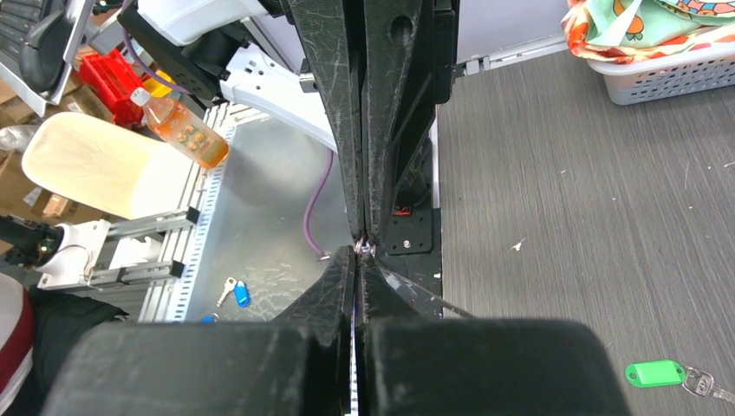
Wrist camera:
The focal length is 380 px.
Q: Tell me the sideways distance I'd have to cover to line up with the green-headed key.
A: right by 0.30 metres
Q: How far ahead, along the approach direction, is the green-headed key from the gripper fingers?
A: 0.03 metres
